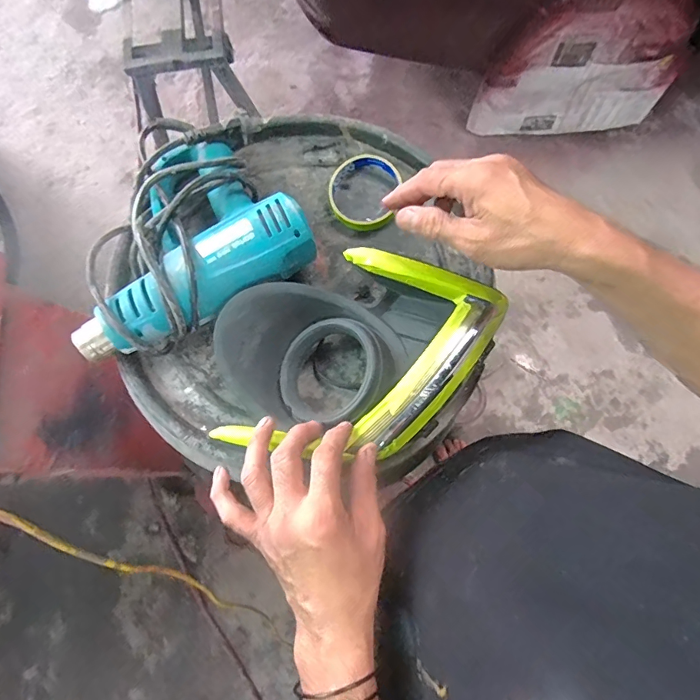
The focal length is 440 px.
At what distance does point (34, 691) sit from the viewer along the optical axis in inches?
47.50

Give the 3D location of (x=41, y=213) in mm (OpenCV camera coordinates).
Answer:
(-1005, -444, 1441)

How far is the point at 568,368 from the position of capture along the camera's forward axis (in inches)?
54.82

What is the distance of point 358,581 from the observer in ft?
1.041

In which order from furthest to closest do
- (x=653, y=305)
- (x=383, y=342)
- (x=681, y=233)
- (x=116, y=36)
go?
(x=116, y=36), (x=681, y=233), (x=383, y=342), (x=653, y=305)

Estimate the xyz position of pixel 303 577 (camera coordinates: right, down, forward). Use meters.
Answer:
(-0.034, 0.164, 0.321)

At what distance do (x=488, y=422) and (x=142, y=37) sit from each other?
1.798 meters

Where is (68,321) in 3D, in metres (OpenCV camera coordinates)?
(-0.375, -0.038, 0.589)

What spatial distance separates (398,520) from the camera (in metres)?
0.415

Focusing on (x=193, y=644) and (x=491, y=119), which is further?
(x=491, y=119)

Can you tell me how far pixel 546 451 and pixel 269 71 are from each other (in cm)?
170.2

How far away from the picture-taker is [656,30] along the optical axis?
1.189 m

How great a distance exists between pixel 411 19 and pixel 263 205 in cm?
122.6

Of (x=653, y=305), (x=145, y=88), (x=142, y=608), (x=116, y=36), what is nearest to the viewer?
(x=653, y=305)

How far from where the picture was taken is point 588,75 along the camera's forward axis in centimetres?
130.9

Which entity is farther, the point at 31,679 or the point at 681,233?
the point at 681,233

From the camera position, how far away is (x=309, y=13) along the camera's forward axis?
1.199 meters

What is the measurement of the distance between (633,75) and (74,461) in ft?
5.601

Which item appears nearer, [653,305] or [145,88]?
[653,305]

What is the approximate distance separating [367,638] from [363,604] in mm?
23

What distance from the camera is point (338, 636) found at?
0.309 meters

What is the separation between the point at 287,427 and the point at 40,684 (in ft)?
4.578

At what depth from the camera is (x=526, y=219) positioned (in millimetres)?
329
